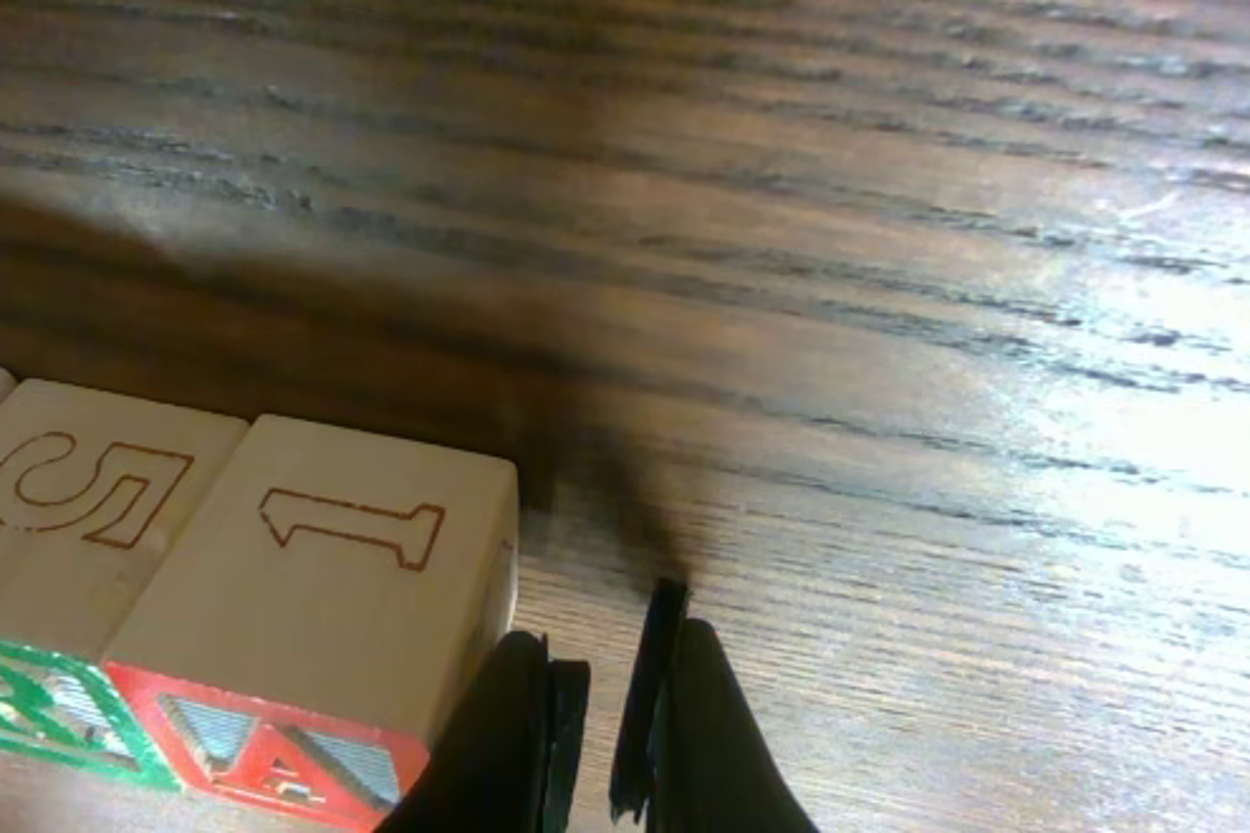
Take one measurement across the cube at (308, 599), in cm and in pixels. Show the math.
Actual span ≈ 3.0 cm
Endpoints: (199, 533), (461, 691)
Span in the image = √((461 - 199)² + (691 - 533)²) = 306 px
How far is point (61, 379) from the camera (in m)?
0.095
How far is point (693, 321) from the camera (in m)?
0.072
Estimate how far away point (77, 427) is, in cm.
8.9
